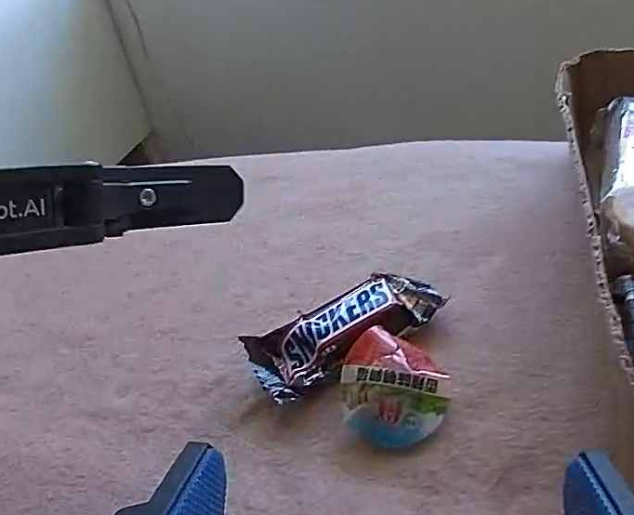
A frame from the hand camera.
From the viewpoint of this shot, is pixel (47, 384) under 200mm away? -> no
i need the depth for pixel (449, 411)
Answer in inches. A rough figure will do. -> 8
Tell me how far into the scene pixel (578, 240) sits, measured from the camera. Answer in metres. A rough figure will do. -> 0.26
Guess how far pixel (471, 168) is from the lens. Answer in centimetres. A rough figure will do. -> 33
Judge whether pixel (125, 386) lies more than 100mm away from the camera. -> yes
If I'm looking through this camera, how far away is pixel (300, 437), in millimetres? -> 210
